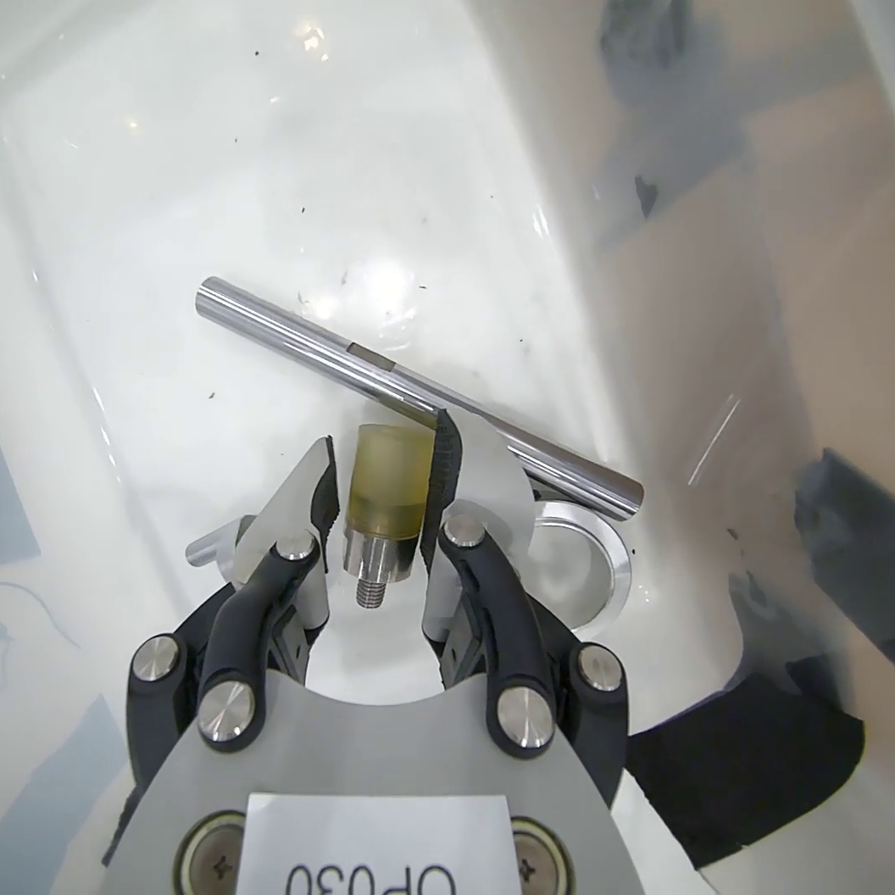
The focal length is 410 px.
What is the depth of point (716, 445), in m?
0.132
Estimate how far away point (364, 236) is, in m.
0.135
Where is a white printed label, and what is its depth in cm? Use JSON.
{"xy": [382, 843], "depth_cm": 4.8}
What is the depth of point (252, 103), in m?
0.132
